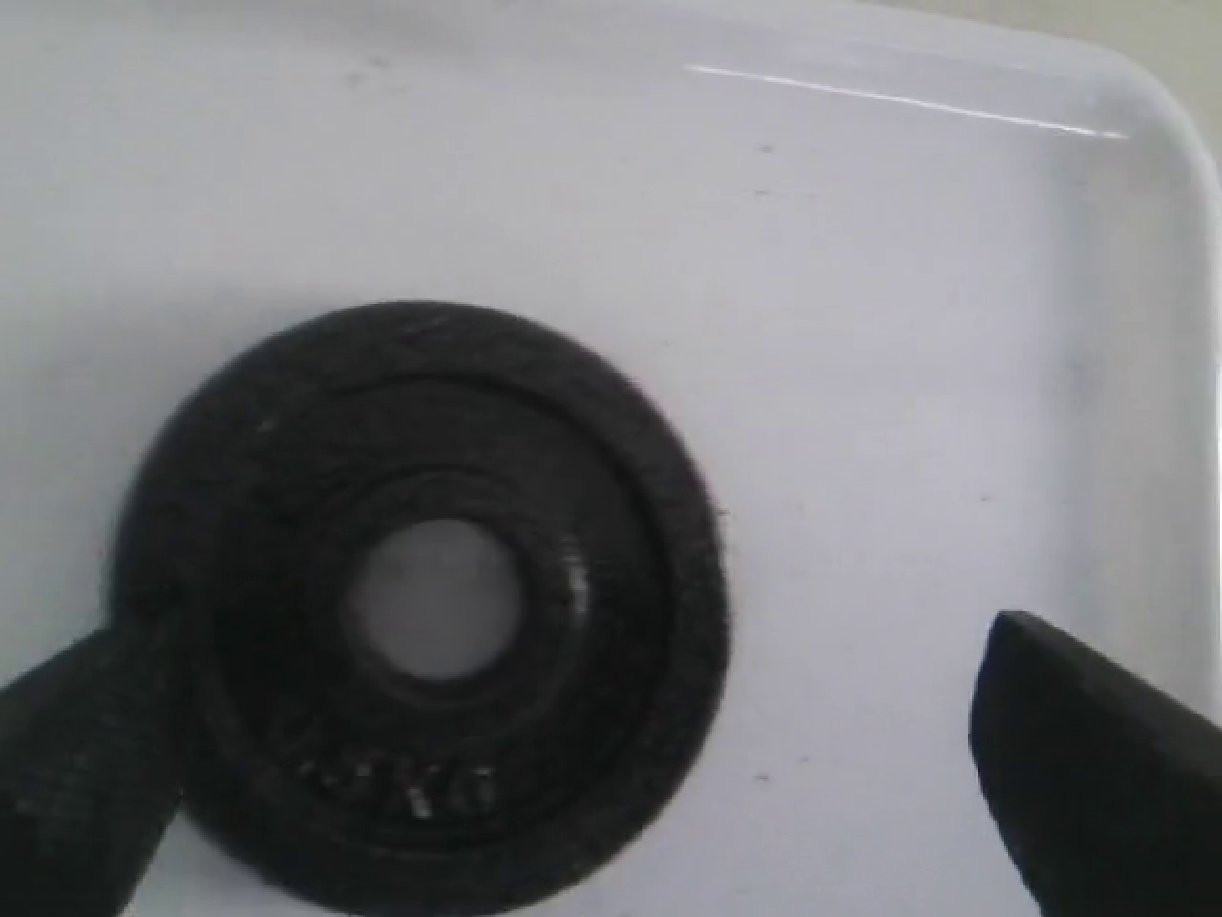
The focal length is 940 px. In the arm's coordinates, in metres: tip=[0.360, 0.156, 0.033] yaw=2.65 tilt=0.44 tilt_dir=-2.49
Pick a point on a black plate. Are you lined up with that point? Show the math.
Black plate: at (422, 612)
Spot straight below the gripper: (573, 632)
Offset right in the picture: about -0.022 m
Offset up in the picture: about 0.002 m
Picture right, in the arm's axes = (cos(yaw), sin(yaw)) = (cos(2.65), sin(2.65)) = (-0.882, 0.472)
Picture up, in the arm's axes = (-sin(yaw), cos(yaw)) = (-0.472, -0.882)
Move = offset right * picture right + offset up * picture up = -0.022 * (-0.882, 0.472) + 0.002 * (-0.472, -0.882) = (0.018, -0.012) m
Target = tip + move = (0.360, 0.156) + (0.018, -0.012) = (0.378, 0.144) m
Length of the move = sqrt(0.018^2 + (-0.012)^2) = 0.022 m
Lined up (within 0.02 m)? 0.022 >= 0.02, so no
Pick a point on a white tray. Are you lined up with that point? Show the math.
White tray: at (860, 287)
Spot straight below the gripper: (573, 632)
Offset right in the picture: about 0.053 m
Offset up in the picture: about 0.057 m
Picture right, in the arm's axes = (cos(yaw), sin(yaw)) = (cos(2.65), sin(2.65)) = (-0.882, 0.472)
Picture up, in the arm's axes = (-sin(yaw), cos(yaw)) = (-0.472, -0.882)
Move = offset right * picture right + offset up * picture up = 0.053 * (-0.882, 0.472) + 0.057 * (-0.472, -0.882) = (-0.074, -0.025) m
Target = tip + move = (0.360, 0.156) + (-0.074, -0.025) = (0.286, 0.131) m
Length of the move = sqrt((-0.074)^2 + (-0.025)^2) = 0.078 m
Lined up (within 0.02 m)? 0.078 >= 0.02, so no
